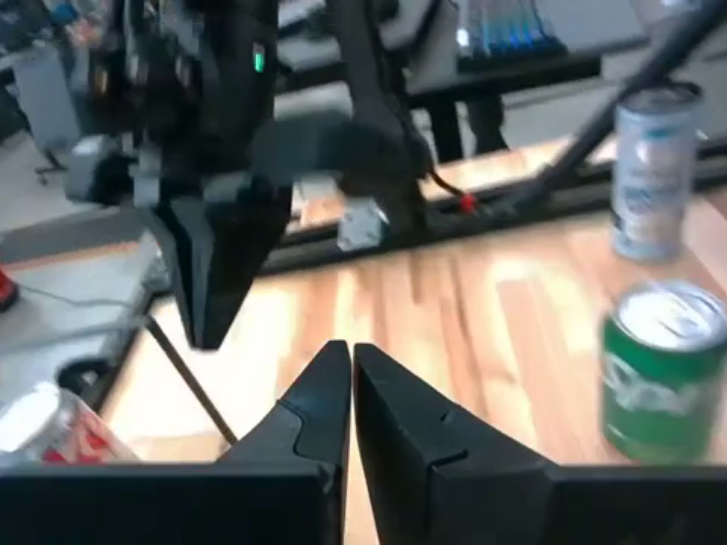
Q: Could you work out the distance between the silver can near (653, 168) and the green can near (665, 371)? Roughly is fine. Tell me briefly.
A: Going straight from the silver can near (653, 168) to the green can near (665, 371) covers 217 millimetres.
